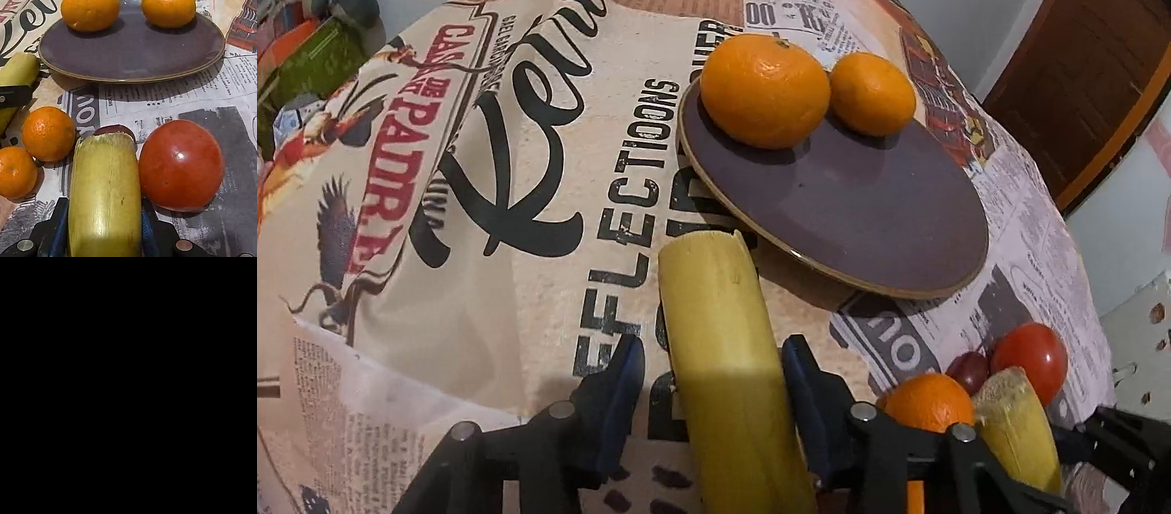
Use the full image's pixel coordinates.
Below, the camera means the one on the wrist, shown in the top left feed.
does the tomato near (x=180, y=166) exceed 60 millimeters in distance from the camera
yes

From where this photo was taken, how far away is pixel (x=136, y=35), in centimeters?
22.6 centimeters

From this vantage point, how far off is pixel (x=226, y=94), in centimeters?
17.1 centimeters

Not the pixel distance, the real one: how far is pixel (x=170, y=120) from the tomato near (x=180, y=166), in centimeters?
6.4 centimeters

